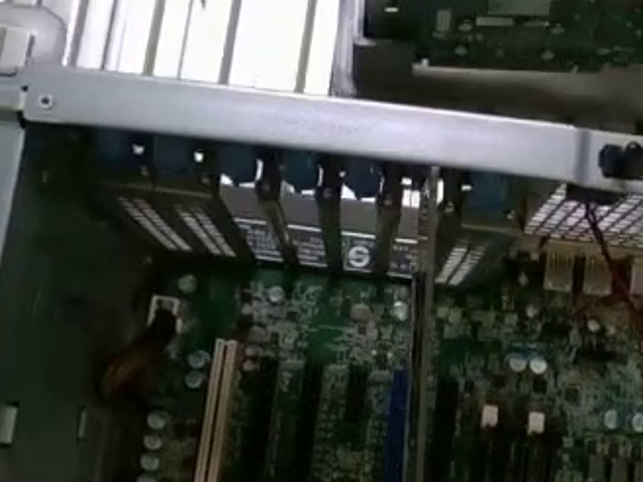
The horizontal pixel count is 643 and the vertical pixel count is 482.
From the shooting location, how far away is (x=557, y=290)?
346 mm

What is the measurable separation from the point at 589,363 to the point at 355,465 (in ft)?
0.39

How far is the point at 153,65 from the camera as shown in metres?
0.41

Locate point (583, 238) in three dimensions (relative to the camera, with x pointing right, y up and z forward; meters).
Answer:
(0.111, 0.001, 0.326)

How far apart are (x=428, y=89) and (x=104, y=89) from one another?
0.21 metres

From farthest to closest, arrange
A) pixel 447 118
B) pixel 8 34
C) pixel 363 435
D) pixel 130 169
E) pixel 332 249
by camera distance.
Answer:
pixel 8 34
pixel 363 435
pixel 332 249
pixel 130 169
pixel 447 118

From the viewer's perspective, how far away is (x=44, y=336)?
253 millimetres

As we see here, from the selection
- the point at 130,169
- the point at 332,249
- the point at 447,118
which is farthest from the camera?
the point at 332,249

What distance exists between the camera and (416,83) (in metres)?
0.39

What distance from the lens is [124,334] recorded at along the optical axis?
0.34 meters

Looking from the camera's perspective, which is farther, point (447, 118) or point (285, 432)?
point (285, 432)

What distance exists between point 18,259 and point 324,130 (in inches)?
3.82

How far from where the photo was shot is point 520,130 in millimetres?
219

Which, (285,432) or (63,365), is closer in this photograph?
(63,365)

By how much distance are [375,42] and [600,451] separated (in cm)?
21.3

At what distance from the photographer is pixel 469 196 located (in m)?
0.25

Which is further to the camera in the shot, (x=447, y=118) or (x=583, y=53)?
(x=583, y=53)

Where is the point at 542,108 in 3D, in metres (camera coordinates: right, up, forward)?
(0.112, 0.067, 0.396)

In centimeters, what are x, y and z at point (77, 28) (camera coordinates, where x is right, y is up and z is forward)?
(-12.6, 10.9, 41.6)

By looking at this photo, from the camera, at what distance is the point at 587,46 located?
13.83 inches

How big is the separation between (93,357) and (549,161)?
0.19 m

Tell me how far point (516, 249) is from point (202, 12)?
207 millimetres

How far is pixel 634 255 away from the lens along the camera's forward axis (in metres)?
0.33
